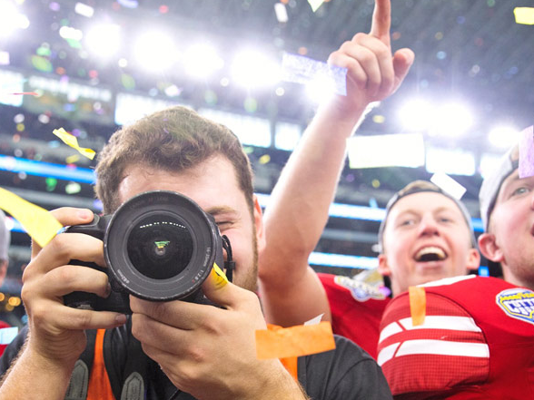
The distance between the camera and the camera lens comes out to 0.57 m.
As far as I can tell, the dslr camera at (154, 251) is 0.57 m from the camera.
